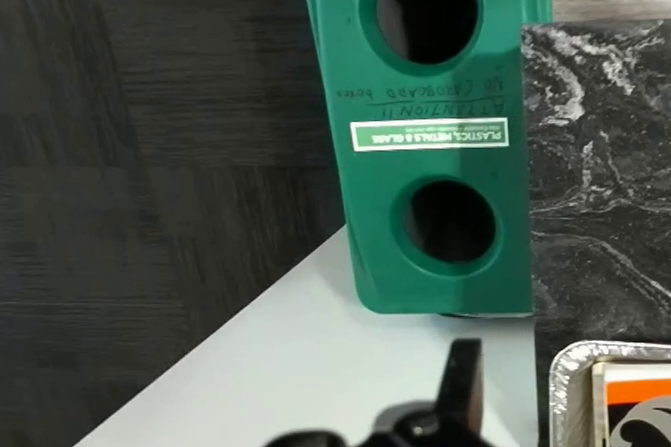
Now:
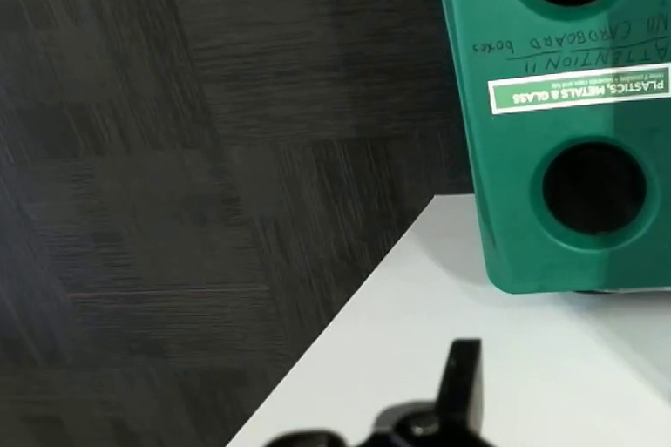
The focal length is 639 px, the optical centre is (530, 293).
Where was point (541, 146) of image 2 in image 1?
[399, 182]
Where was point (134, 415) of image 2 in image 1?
[38, 429]
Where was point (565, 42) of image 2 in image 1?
[416, 94]
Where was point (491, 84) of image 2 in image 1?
[354, 125]
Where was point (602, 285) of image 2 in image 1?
[460, 309]
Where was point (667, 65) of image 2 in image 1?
[503, 120]
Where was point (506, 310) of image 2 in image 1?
[382, 330]
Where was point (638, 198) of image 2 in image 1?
[490, 232]
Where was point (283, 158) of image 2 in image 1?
[205, 180]
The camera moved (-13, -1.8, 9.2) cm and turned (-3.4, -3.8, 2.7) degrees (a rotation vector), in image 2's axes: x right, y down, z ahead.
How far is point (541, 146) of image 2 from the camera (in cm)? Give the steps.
Match in image 1: (399, 182)
Lens distortion: small
Without the rotation = (399, 182) rotated by (3.4, 3.8, -2.7) degrees = (435, 149)
Parallax in x = 435 − 541 = -106 px
Pixels from centre = 435 − 530 = -95 px
Depth = (focal length × move right − pixels from centre × move ahead) ÷ parallax = (639 × (-13) − (-95) × 9.2) ÷ (-106) = (-8307 − (-874)) ÷ (-106) = -7433 ÷ (-106) = 70.1 cm
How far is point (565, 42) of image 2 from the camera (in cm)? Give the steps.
Match in image 1: (416, 94)
Lens distortion: small
Without the rotation = (416, 94) rotated by (3.4, 3.8, -2.7) degrees = (447, 59)
Parallax in x = 447 − 565 = -118 px
Pixels from centre = 447 − 530 = -83 px
Depth = (focal length × move right − pixels from centre × move ahead) ÷ parallax = (639 × (-13) − (-83) × 9.2) ÷ (-118) = (-8307 − (-763.6)) ÷ (-118) = -7543.4 ÷ (-118) = 63.9 cm
